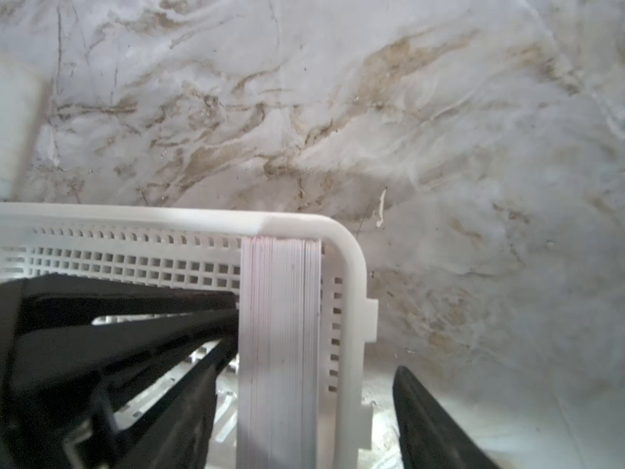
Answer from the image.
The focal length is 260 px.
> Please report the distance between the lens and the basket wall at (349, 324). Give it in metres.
0.095
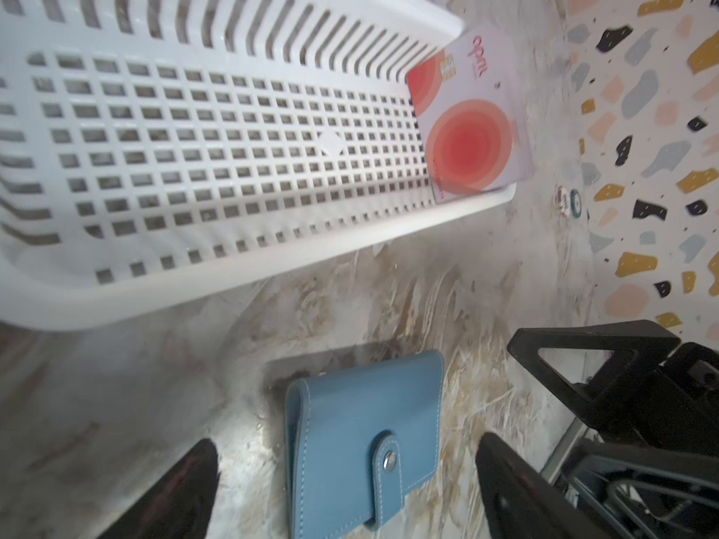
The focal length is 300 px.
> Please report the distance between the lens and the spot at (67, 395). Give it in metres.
0.090
